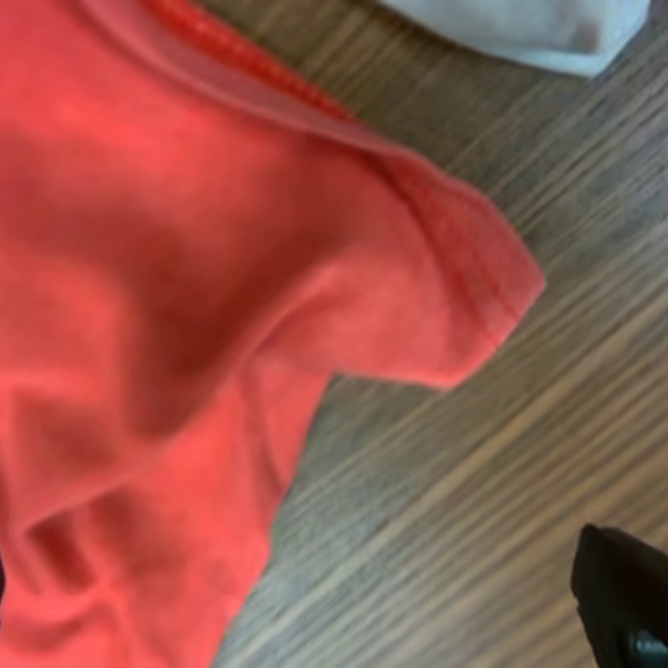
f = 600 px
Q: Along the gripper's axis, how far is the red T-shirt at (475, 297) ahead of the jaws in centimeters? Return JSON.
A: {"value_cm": 5.5}
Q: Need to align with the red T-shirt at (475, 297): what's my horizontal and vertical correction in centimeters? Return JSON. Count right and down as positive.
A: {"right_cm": 3.9, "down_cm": -2.2}
